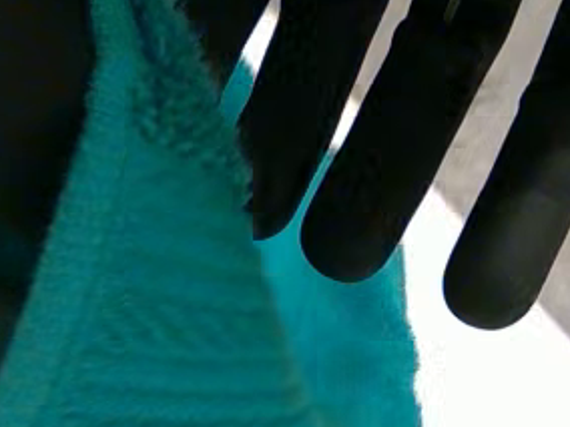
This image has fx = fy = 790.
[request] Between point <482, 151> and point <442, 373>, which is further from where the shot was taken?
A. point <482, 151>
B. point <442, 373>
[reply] A
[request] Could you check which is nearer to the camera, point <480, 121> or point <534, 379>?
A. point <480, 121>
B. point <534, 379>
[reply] B
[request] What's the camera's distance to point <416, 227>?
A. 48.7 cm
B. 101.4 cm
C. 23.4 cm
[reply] A
